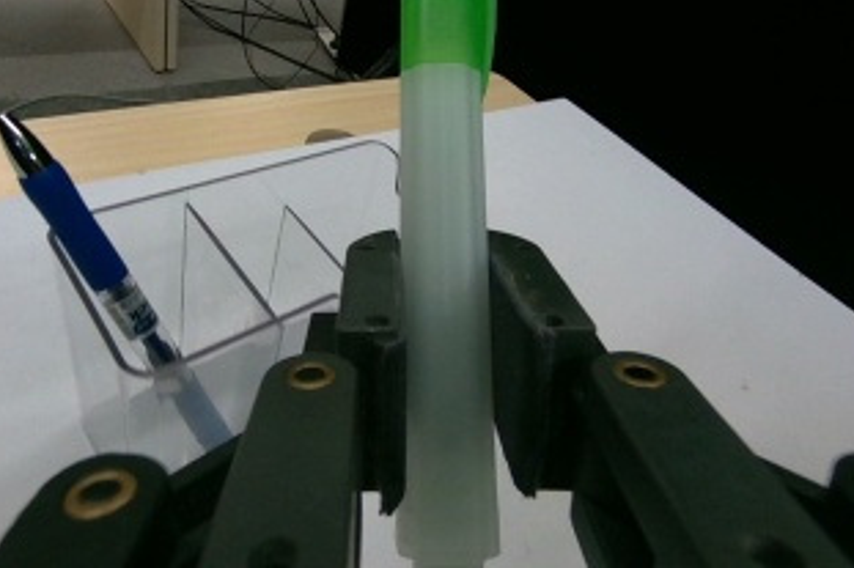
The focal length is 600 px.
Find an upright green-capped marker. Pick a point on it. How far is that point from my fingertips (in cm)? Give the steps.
Where the fingertips would meet: at (440, 278), depth: about 11.4 cm
Upright green-capped marker: at (446, 251), depth: about 9.0 cm
Forward = object depth - fingertip depth = 9.0 - 11.4 = -2.4 cm
Right of the fingertips: about -0.1 cm
Down from the fingertips: about -0.6 cm
Total distance = sqrt(forward^2 + right^2 + down^2) = sqrt((-2.4)^2 + (-0.1)^2 + (-0.6)^2) = 2.5 cm
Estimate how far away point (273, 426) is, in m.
0.06
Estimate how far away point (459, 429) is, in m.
0.09
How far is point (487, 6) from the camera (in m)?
0.10
